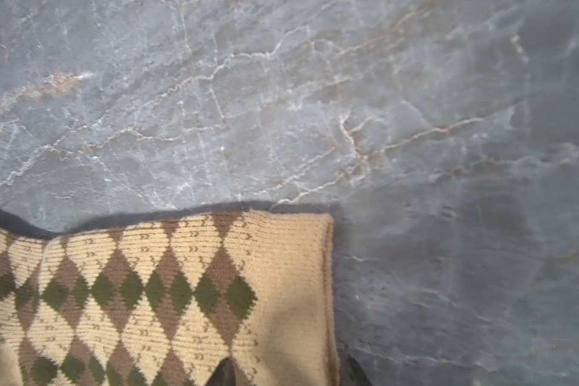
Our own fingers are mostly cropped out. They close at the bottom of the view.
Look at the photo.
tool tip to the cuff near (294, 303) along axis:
1.7 cm
